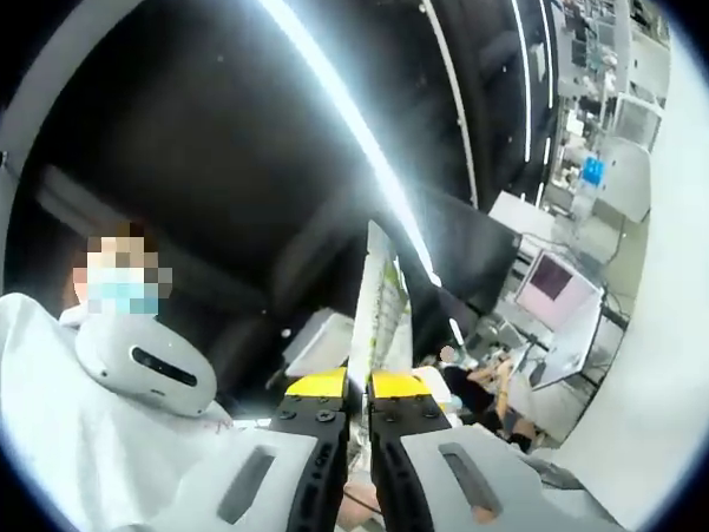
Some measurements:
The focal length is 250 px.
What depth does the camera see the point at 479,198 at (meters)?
3.88 metres or so.

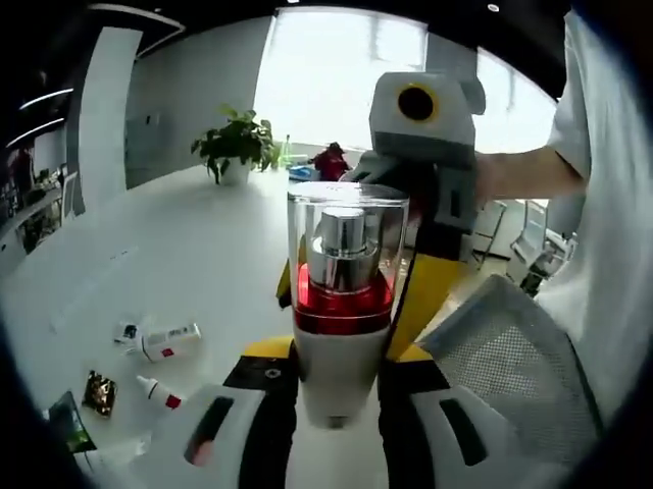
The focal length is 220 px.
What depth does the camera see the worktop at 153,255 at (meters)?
0.35 metres or so.

